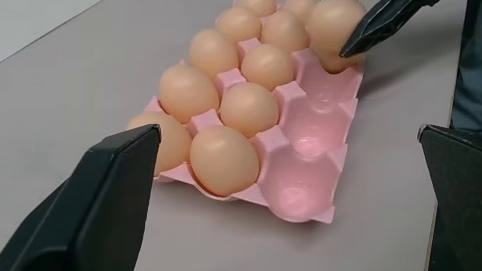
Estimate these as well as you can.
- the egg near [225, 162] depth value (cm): 22
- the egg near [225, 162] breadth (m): 0.04
